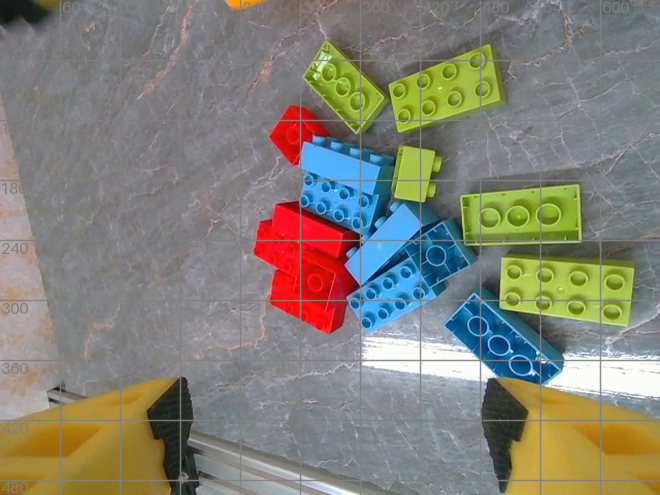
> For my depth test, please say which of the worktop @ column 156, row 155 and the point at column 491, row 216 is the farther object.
worktop @ column 156, row 155
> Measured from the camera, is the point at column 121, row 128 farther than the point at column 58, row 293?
nope
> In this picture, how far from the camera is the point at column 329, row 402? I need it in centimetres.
35.3
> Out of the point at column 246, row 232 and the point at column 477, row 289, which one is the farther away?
point at column 246, row 232
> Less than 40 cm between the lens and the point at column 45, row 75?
nope
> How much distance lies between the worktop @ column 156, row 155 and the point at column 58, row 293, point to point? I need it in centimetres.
35.9
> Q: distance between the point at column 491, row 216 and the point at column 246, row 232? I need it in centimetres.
22.0
